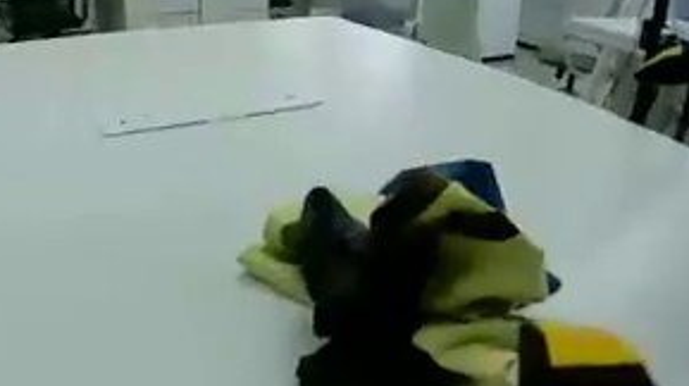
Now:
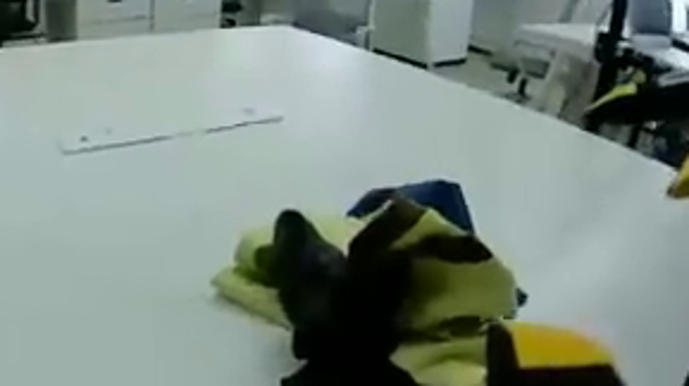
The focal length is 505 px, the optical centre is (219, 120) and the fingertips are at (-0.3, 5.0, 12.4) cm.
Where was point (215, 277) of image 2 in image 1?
[242, 255]
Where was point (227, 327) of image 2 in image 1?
[252, 306]
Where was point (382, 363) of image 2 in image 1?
[405, 344]
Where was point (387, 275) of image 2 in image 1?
[413, 252]
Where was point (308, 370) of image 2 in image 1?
[329, 348]
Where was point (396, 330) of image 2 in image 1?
[421, 310]
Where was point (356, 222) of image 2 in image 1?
[382, 198]
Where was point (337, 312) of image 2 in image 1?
[363, 290]
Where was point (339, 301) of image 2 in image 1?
[365, 279]
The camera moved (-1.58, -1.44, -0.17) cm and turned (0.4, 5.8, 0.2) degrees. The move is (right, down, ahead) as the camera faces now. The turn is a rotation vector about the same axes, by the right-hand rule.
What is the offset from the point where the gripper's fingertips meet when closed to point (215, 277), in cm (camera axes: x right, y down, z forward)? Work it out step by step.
In image 1: (242, 255)
Lens distortion: small
With the camera's turn undone = (242, 255) rotated by (-0.4, -5.8, -0.2) degrees = (191, 259)
Shift in x = 191 - 215 = -24 px
Pixels from centre = 191 - 219 = -28 px
Depth = (focal length * move right - pixels from centre * move ahead) / shift = (505 * (-1.58) - (-28) * (-0.17)) / (-24) = (-797.9 - 4.76) / (-24) = -802.66 / (-24) = 33.4 cm
Right of the camera: about -0.3 cm
Down from the camera: about 10.8 cm
From the fingertips = (right, down, depth) - fingertips = (-0.3, 10.8, 33.4) - (-0.3, 5.0, 12.4) = (0.0, 5.8, 21.0) cm
Between the fingers? no
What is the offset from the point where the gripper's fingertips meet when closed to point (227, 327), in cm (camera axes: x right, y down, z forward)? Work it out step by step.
In image 1: (252, 306)
Lens distortion: small
With the camera's turn undone = (252, 306) rotated by (-0.4, -5.8, -0.2) degrees = (201, 310)
Shift in x = 201 - 227 = -26 px
Pixels from centre = 201 - 219 = -18 px
Depth = (focal length * move right - pixels from centre * move ahead) / shift = (505 * (-1.58) - (-18) * (-0.17)) / (-26) = (-797.9 - 3.06) / (-26) = -800.96 / (-26) = 30.8 cm
Right of the camera: about 0.5 cm
Down from the camera: about 13.4 cm
From the fingertips = (right, down, depth) - fingertips = (0.5, 13.4, 30.8) - (-0.3, 5.0, 12.4) = (0.8, 8.4, 18.4) cm
Between the fingers? no
